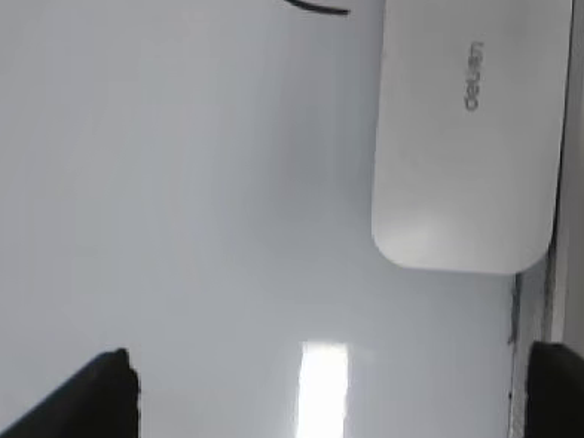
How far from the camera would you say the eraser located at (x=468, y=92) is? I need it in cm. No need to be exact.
about 24 cm
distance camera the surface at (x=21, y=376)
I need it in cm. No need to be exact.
about 30 cm
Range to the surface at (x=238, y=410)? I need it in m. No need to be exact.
about 0.28 m
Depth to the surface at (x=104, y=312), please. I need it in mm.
about 291 mm
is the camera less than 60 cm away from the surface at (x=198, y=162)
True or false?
true
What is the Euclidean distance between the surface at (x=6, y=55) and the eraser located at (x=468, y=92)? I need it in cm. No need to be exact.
about 18 cm
